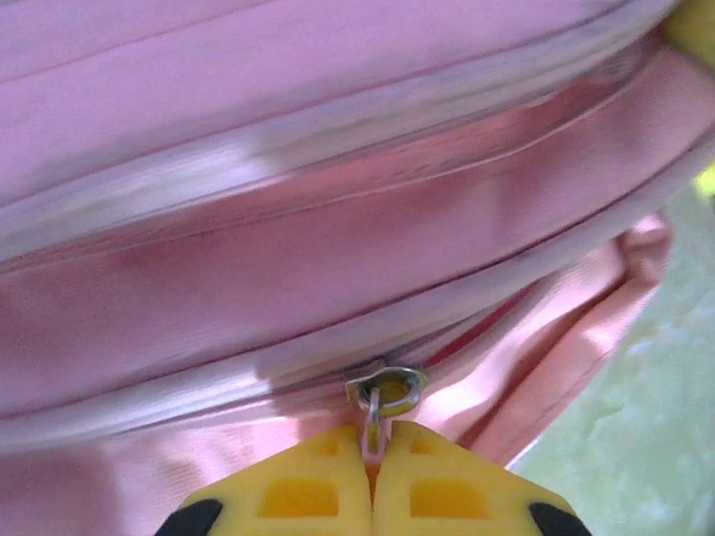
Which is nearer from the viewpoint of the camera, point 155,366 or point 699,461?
point 155,366

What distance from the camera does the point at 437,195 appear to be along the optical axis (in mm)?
81

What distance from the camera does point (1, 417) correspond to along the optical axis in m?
0.077

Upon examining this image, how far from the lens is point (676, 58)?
86 mm

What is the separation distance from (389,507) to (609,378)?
212 mm

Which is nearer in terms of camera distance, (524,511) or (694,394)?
(524,511)

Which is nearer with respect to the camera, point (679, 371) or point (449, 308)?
point (449, 308)

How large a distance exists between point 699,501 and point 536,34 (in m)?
0.270

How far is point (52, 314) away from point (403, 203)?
0.200 feet

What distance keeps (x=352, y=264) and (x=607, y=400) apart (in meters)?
0.208

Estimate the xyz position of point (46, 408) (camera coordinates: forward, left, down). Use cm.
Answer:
(7.7, 5.0, 2.3)

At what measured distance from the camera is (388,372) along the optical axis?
0.081 m

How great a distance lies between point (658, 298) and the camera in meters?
0.250

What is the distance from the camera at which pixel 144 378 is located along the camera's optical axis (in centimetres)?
7.6

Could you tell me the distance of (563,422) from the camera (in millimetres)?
222

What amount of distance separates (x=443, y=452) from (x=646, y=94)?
73 mm

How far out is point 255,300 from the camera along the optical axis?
3.04 inches

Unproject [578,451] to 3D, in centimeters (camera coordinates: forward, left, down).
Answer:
(22.2, -10.5, 8.7)

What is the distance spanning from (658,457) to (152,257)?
261 millimetres

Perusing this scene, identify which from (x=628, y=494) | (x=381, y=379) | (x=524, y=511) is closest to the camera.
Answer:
(x=524, y=511)

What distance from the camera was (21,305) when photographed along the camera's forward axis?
7.9 cm

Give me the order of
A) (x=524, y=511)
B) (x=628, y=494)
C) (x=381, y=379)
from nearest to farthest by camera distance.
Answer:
(x=524, y=511) < (x=381, y=379) < (x=628, y=494)

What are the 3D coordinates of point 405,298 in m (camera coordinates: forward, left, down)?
(0.077, -0.008, 0.005)
